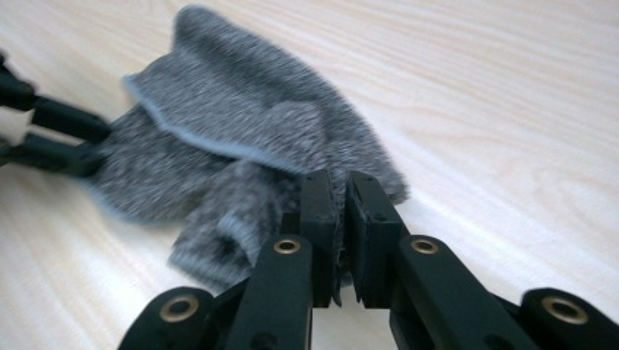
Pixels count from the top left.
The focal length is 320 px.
I need to know: is the spot at pixel <365, 78> nearer the camera than the spot at pixel <62, 148> is? Yes or no?
No.
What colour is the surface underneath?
Pale beige
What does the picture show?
Black gripper fingers are at a crumpled grey cloth with a light blue edge on a pale wood-grain surface, with another black gripper at the left.
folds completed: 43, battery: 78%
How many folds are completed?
43 folds are completed.
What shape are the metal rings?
The metal rings are round.
Determine whether the spot at pixel <551, 188> is located at a distance greater than 0.1 meters from the camera. Yes or no?
Yes.
depth check: the spot at pixel <380, 61> beyond the towel at <241, 123>? Yes or no?
Yes.
Next, the distance between the towel at <241, 123> and the spot at pixel <45, 152>.
About 0.112 meters.
